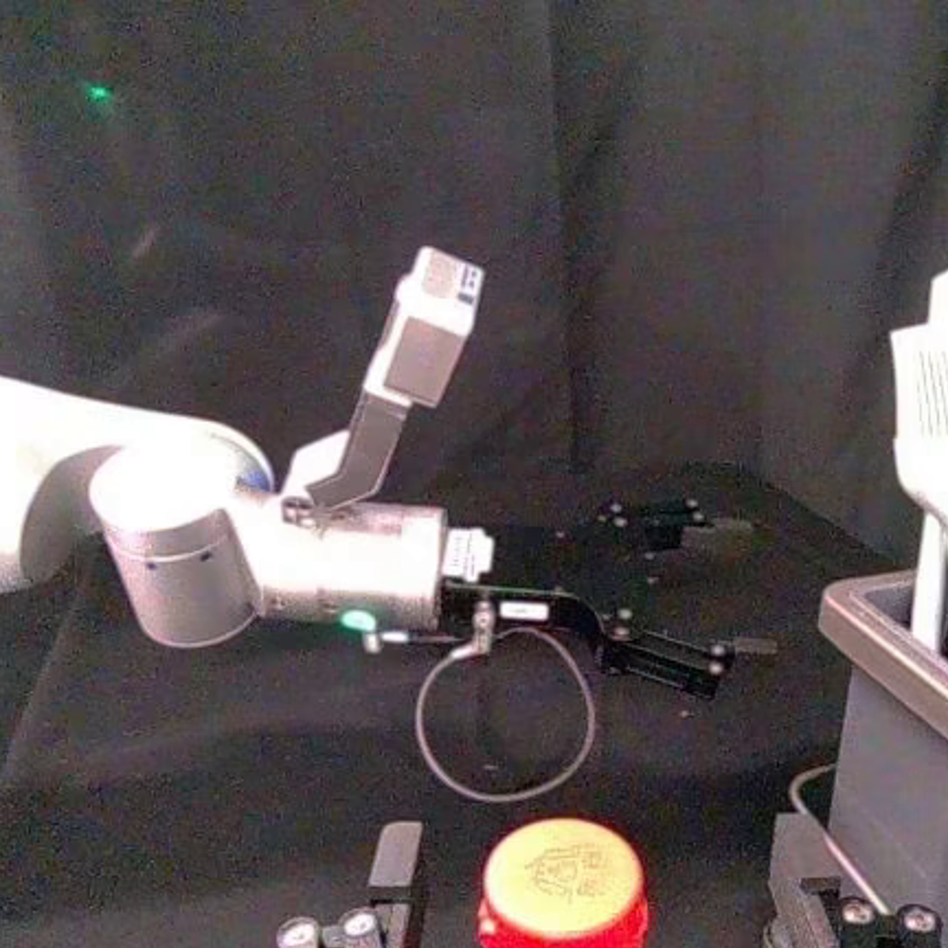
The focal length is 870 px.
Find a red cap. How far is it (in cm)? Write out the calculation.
Pixel: (565, 916)
Edge pixels: (479, 921), (648, 921)
Size in pixels = 648 − 479 = 169 px
Actual size ≈ 3.0 cm
Distance = focal length × actual size / size in pixels = 870 × 3.0 / 169 = 15.4 cm
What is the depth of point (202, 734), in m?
0.479
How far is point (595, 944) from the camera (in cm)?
14.5
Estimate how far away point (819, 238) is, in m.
0.779
